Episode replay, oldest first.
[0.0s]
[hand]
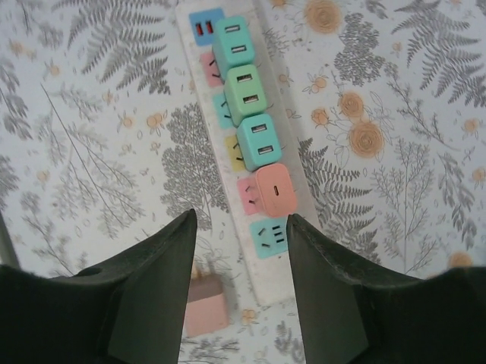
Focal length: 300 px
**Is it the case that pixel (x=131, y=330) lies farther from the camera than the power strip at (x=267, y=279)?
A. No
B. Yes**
A. No

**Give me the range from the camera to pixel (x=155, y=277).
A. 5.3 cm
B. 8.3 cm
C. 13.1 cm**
B. 8.3 cm

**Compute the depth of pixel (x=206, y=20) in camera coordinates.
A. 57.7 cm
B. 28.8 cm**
B. 28.8 cm

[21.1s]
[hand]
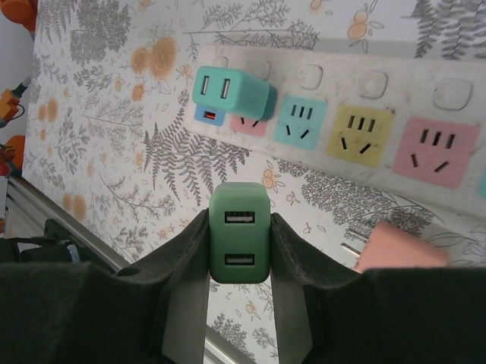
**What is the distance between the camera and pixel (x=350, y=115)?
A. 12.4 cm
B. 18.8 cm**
B. 18.8 cm

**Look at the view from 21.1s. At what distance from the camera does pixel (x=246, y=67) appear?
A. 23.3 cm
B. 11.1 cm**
A. 23.3 cm

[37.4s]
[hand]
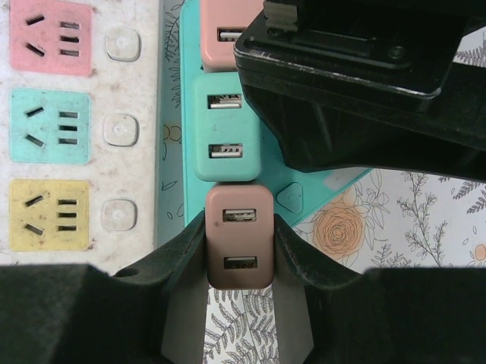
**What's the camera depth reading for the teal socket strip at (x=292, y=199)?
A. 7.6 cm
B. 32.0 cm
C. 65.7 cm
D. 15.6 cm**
D. 15.6 cm

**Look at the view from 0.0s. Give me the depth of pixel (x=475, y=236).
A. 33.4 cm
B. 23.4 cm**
A. 33.4 cm

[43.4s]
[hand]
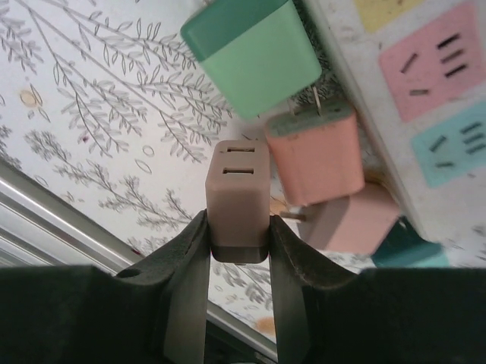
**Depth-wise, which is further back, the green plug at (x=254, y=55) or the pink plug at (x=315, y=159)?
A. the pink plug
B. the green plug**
A. the pink plug

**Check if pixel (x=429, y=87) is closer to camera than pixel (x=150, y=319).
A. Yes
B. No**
B. No

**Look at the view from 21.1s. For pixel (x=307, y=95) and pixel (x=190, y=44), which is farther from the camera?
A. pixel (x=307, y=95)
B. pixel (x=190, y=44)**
B. pixel (x=190, y=44)

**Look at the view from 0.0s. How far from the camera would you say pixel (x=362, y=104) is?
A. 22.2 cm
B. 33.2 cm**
B. 33.2 cm

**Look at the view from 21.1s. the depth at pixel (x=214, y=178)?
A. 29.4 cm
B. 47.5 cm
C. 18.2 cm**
A. 29.4 cm

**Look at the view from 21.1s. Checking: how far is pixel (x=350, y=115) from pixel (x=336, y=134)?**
1.4 cm

